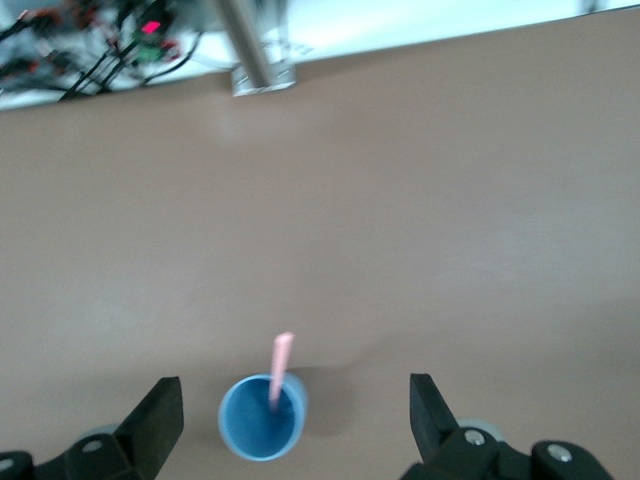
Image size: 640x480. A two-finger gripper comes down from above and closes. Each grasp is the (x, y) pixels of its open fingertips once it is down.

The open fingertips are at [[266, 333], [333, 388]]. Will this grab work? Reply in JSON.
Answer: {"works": false, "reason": "off_balance"}

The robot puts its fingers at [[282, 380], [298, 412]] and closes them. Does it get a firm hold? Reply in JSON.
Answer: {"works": false, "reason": "too_narrow"}

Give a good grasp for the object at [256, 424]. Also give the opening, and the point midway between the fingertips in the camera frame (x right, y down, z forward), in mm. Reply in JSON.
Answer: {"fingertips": [[250, 368], [298, 442]], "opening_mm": 90, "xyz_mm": [-51, 172, 406]}

